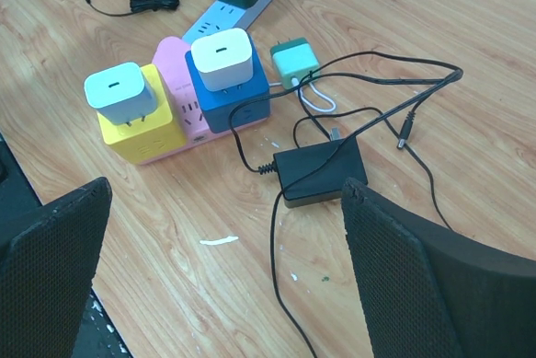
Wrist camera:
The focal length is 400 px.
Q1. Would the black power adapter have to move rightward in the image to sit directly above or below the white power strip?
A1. no

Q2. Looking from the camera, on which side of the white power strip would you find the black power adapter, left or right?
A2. right

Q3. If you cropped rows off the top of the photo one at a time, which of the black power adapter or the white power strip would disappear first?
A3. the white power strip

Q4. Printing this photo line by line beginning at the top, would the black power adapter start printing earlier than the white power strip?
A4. no

